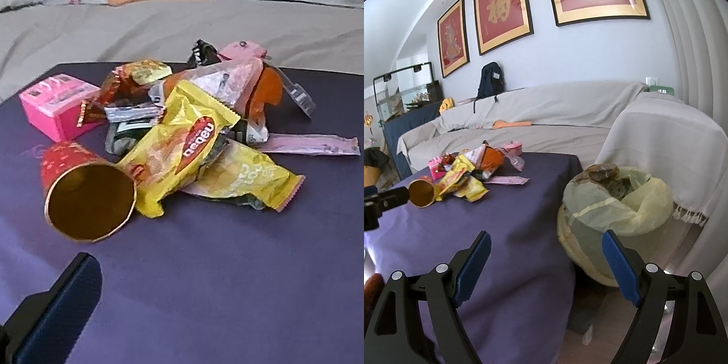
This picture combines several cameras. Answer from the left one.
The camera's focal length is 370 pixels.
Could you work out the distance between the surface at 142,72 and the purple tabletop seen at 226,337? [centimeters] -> Best guess: 30.6 cm.
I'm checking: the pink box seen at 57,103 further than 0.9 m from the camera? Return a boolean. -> false
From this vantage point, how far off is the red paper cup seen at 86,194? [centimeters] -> It's about 29.9 cm away.
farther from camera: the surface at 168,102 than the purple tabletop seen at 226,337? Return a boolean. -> true
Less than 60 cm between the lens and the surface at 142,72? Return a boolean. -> true
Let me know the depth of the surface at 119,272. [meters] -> 0.262 m, roughly.
